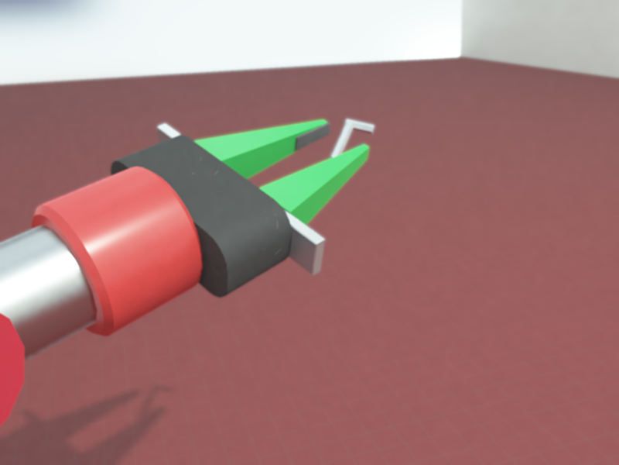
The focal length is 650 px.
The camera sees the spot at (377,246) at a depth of 113.3 cm.
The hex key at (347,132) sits 39.1 cm from the camera.
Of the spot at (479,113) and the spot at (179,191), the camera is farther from the spot at (479,113).
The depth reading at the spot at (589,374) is 73.7 cm.
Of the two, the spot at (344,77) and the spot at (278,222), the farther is the spot at (344,77).
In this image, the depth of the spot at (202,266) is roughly 30.5 cm.
